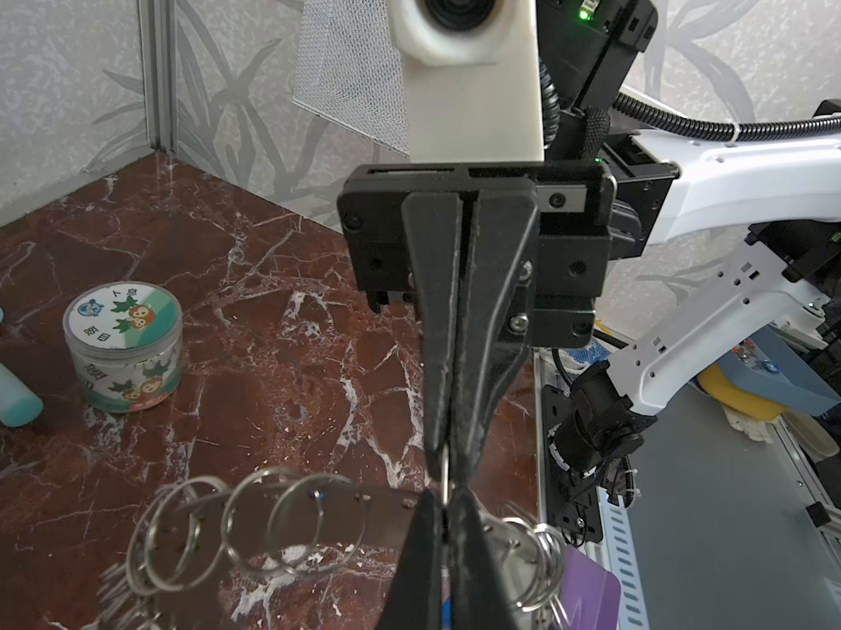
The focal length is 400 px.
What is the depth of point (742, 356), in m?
0.731
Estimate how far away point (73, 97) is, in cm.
54.8
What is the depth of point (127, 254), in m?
0.510
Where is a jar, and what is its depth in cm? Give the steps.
Position in the image: (122, 324)
Edges: (115, 283), (140, 409)
Span in pixels = sqrt((140 - 115)**2 + (409 - 283)**2) = 128 px
True span ~ 11.4 cm
Depth = focal length * true span / span in pixels = 400 * 11.4 / 128 = 35.6 cm
